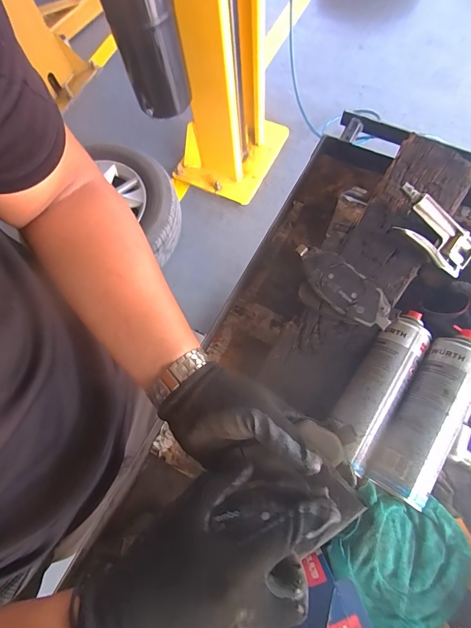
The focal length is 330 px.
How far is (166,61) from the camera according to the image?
94.6 centimetres

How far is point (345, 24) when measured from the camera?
180.0 cm

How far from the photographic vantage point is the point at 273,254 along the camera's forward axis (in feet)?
1.705

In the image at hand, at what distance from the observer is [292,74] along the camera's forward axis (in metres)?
1.706

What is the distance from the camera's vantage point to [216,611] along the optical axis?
8.02 inches

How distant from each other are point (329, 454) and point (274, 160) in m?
1.548

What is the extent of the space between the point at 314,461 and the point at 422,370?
0.724 feet

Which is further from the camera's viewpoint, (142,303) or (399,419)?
(399,419)

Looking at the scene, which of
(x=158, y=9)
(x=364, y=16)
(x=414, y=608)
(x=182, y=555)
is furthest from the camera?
(x=364, y=16)

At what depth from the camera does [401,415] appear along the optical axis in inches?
15.24

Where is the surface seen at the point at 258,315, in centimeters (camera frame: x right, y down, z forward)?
(3.5, 0.2, 49.4)

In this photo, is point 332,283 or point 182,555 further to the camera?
point 332,283

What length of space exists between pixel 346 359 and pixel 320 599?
242 millimetres

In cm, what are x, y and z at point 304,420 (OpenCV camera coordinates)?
(6.2, 9.5, 29.5)

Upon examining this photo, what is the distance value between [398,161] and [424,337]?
25.4cm

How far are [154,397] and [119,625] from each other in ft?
0.493

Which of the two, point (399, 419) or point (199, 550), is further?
point (399, 419)

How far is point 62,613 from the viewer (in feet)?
0.688

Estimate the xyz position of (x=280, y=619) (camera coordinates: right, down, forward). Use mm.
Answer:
(30, 207, 225)

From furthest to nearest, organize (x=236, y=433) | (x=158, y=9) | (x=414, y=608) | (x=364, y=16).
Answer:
(x=364, y=16) → (x=158, y=9) → (x=414, y=608) → (x=236, y=433)

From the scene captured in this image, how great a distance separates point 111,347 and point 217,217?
131.2cm

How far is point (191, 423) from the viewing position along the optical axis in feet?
0.926

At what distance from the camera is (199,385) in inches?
11.17
